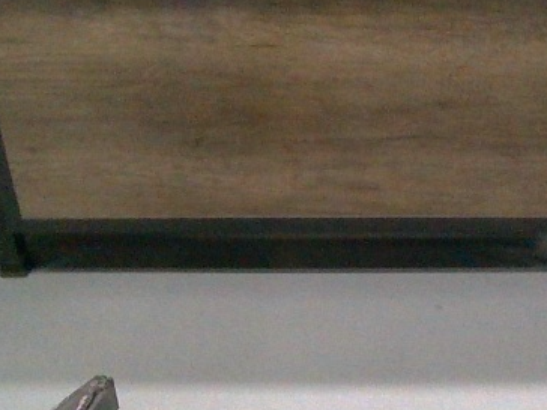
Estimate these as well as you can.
Query: How far from the camera would you say pixel x=176, y=125 is? Round it. Reply in plain English.
Result: The distance from the camera to pixel x=176, y=125 is 0.95 m.
Query: Does the gap between the lens and pixel x=60, y=176 exceed 0.42 m?
Result: Yes
Query: I want to know how far pixel x=398, y=209 is from the camera. Round it. Reply in plain English.
Result: The distance from the camera to pixel x=398, y=209 is 0.99 m.
Query: How far does the camera sit from pixel x=77, y=35? Round it. Reply in plain English.
Result: Seen from the camera, pixel x=77, y=35 lies at a depth of 0.90 m.
Query: please estimate depth for pixel x=51, y=83
Round it. Reply in plain English.
Result: Measured from the camera, pixel x=51, y=83 is 0.94 m away.
